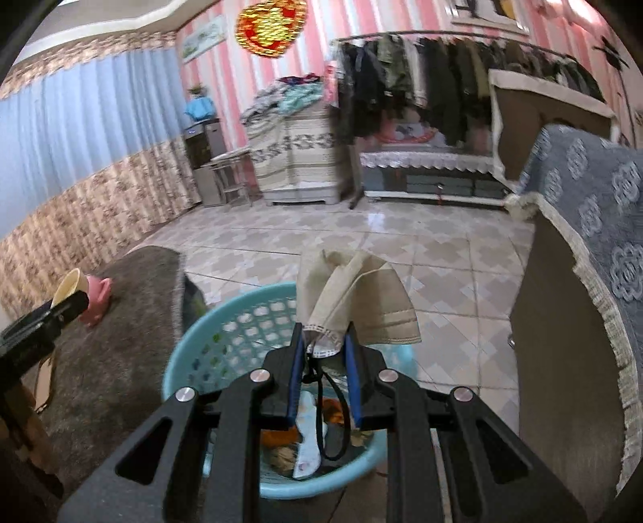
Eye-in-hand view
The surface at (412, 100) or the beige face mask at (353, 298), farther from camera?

The surface at (412, 100) lies farther out.

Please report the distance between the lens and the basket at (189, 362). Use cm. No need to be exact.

Somewhere near 24 cm.

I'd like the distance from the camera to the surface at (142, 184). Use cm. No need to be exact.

Roughly 212 cm from the viewpoint.

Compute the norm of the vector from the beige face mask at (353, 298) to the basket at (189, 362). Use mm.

Roughly 222 mm in a straight line.

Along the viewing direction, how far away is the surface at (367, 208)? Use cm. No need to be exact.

Estimated at 184 cm.

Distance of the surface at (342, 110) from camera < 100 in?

yes

